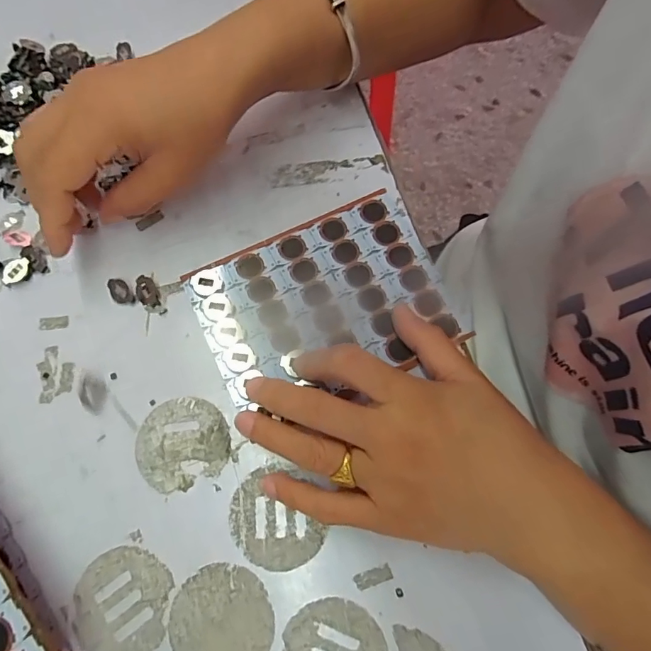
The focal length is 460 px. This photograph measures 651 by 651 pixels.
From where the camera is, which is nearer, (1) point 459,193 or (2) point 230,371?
(2) point 230,371

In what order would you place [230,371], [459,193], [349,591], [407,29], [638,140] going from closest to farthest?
[638,140]
[349,591]
[230,371]
[407,29]
[459,193]

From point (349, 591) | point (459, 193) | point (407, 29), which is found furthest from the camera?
point (459, 193)

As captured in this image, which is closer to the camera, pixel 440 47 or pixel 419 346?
pixel 419 346

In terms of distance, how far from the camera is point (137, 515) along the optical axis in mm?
249

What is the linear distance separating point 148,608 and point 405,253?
0.832 ft

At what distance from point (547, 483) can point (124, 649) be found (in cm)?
22.5

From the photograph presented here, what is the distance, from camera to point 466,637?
0.779ft

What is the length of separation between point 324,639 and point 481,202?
46.97 inches

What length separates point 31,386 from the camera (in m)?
0.270

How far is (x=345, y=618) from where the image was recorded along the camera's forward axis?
9.33 inches

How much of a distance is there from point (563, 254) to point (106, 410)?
0.279 metres

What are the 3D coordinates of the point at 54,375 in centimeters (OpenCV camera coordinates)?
(-16.7, 3.1, 27.2)

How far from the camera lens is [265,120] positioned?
1.102ft

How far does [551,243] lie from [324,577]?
22.8cm

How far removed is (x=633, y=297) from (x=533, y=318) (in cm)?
8.9

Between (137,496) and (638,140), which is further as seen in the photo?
(137,496)

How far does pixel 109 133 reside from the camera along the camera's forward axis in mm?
227

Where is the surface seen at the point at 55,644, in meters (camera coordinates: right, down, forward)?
(-0.139, 0.164, 0.225)

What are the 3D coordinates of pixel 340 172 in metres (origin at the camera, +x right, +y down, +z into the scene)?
(0.010, -0.107, 0.325)

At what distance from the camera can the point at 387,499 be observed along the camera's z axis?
225mm

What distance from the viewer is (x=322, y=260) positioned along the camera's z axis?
0.300m

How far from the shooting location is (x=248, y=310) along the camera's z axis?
28.7 centimetres
